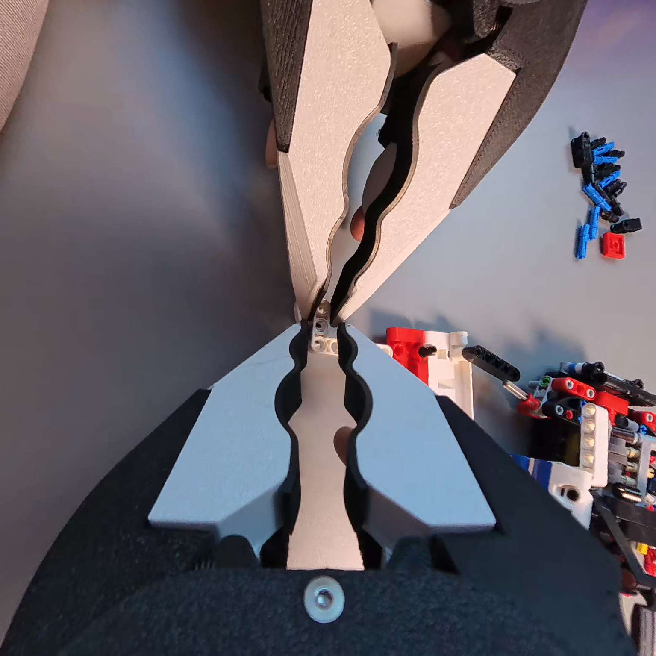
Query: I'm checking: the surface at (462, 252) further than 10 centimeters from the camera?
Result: yes
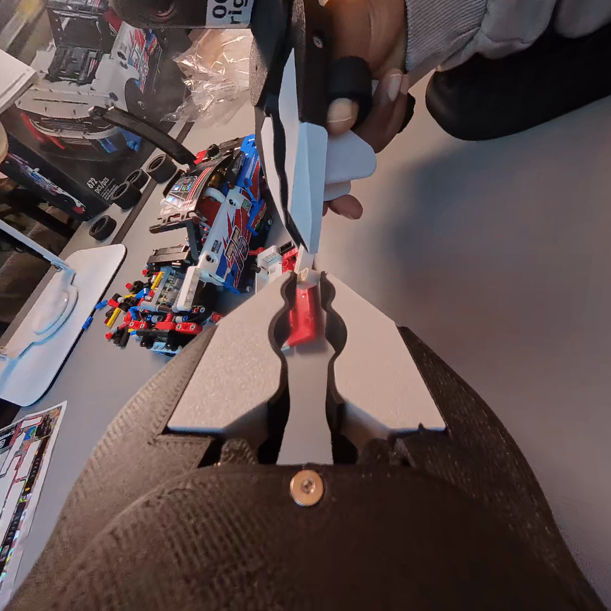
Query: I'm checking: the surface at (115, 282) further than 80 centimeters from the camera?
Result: no
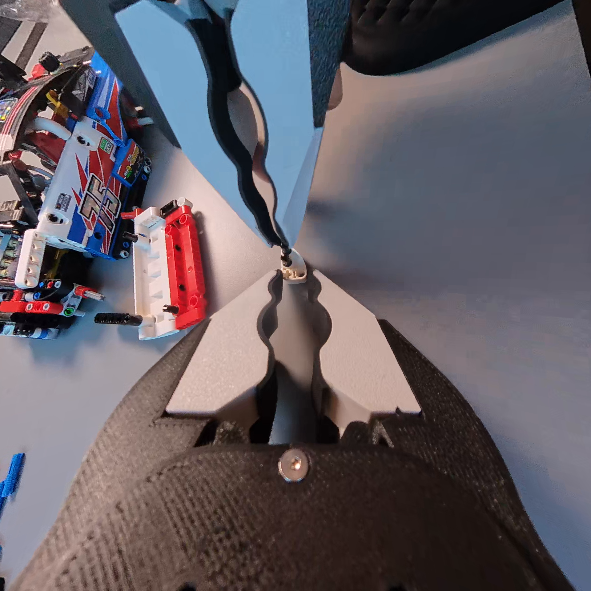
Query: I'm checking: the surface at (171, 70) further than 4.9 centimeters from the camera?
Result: yes
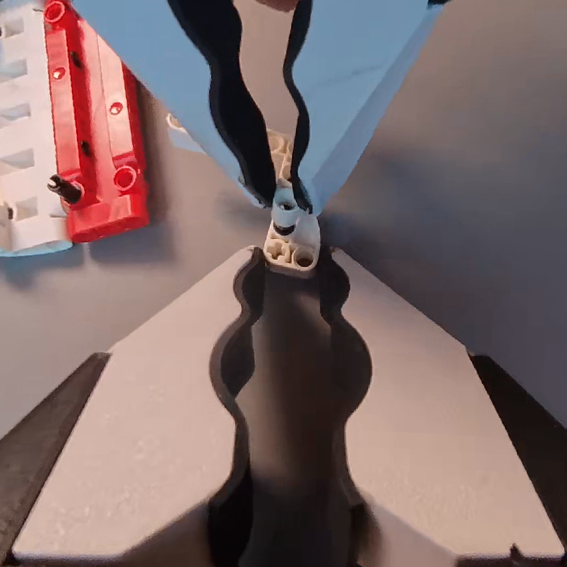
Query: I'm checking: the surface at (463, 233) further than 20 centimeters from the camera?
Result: no
